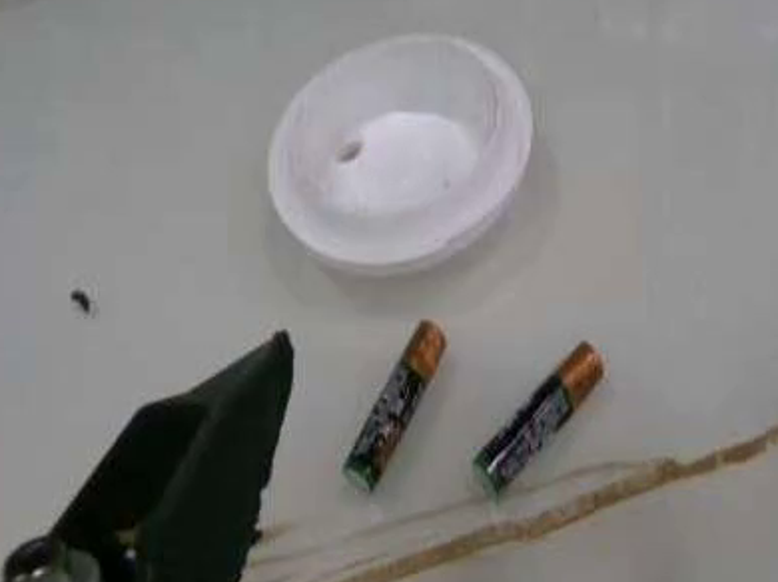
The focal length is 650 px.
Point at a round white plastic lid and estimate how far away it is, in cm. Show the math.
Position in the image: (399, 150)
Endpoints: (303, 242), (502, 60)
Span in the image = √((502 − 303)² + (242 − 60)²) = 270 px
Actual span ≈ 8.5 cm
Depth = focal length × actual span / span in the image = 650 × 8.5 / 270 = 20.5 cm
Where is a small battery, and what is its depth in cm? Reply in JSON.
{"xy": [391, 411], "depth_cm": 16.7}
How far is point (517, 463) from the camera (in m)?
0.158
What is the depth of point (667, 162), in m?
0.209
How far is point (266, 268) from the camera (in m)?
0.210
